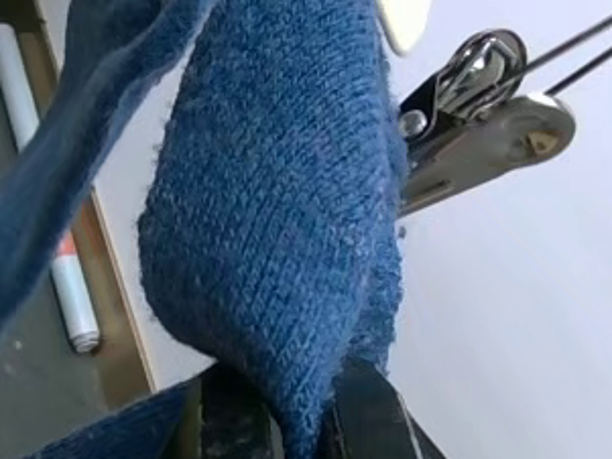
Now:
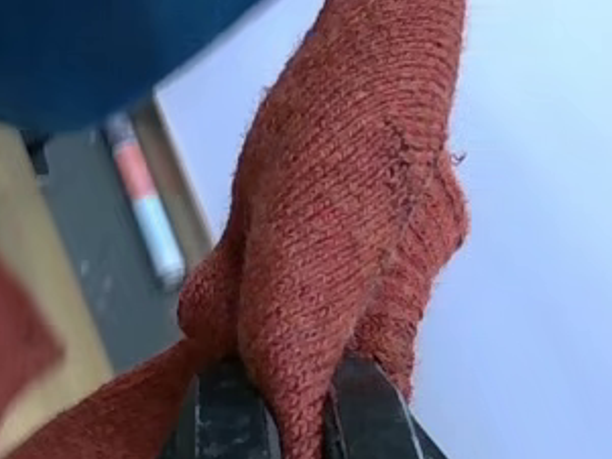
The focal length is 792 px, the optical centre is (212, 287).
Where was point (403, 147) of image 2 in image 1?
moved
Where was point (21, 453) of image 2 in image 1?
on the gripper
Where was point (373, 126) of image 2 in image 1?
moved
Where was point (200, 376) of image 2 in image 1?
on the gripper
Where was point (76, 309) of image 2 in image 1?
out of view
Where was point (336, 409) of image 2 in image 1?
on the gripper
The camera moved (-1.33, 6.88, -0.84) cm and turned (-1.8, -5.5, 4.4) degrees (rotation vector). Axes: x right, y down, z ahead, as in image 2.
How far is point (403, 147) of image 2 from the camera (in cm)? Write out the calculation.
Same point in image 1: it moved, so can't triangulate
Depth ≈ 8.4 cm
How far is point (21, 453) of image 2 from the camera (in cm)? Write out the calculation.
Same point in image 1: it moves with the camera, so can't triangulate
Depth ≈ 11.4 cm
